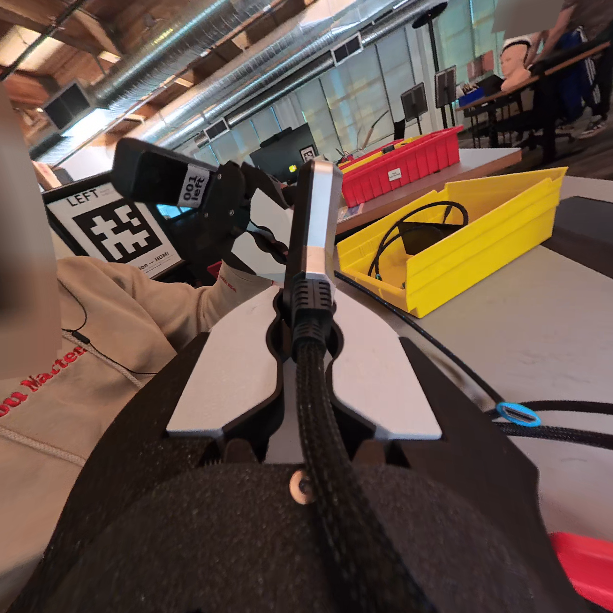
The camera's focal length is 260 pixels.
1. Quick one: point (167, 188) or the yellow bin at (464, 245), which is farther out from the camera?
The yellow bin at (464, 245) lies farther out.
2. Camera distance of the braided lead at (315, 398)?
Depth: 6.8cm.
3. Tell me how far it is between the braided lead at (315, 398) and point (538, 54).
Estimated: 398.8cm.
